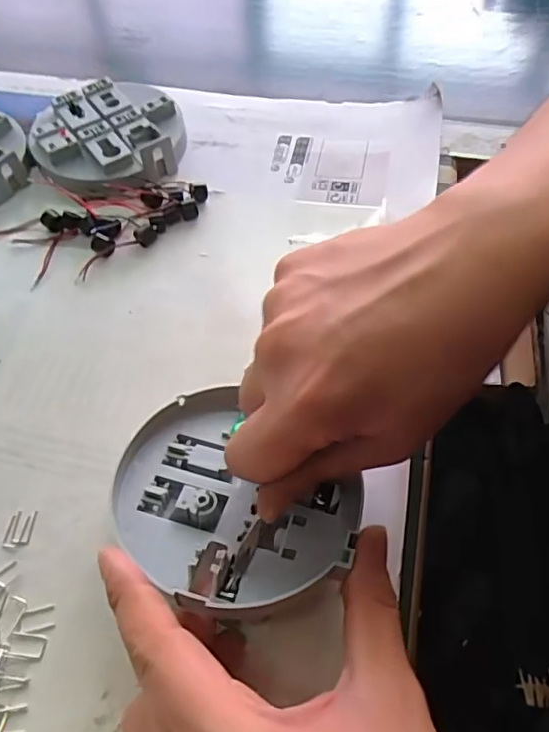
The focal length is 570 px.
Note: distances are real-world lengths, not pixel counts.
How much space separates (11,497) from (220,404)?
0.356 feet

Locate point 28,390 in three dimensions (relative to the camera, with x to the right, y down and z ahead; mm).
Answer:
(-130, 13, 301)

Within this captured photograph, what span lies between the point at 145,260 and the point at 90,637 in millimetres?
207

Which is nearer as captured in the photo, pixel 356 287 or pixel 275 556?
pixel 356 287

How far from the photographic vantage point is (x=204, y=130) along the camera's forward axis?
0.405 m

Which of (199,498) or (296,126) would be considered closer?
(199,498)

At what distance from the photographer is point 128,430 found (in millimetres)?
292

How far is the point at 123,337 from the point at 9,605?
0.143 metres

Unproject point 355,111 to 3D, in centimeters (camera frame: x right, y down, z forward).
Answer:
(5.9, -18.4, 41.0)

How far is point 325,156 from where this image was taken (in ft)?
1.275

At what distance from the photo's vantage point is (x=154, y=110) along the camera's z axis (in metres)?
0.385

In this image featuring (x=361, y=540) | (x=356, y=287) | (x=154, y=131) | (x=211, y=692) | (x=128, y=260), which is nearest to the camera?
(x=211, y=692)

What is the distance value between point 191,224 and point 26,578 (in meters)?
0.220

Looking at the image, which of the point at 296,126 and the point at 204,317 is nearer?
the point at 204,317

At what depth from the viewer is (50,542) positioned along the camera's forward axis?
0.261 meters

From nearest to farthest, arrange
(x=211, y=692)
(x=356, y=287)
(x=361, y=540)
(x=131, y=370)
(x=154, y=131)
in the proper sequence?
(x=211, y=692)
(x=356, y=287)
(x=361, y=540)
(x=131, y=370)
(x=154, y=131)

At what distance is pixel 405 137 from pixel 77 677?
0.358 meters

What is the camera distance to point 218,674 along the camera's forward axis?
0.584 ft

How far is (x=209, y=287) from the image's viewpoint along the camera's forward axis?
0.336 m

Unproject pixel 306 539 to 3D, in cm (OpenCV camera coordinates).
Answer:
(1.3, 7.1, 23.6)

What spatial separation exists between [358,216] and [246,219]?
0.071 metres

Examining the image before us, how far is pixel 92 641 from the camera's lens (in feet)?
0.780

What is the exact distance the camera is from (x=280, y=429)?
19.9 cm
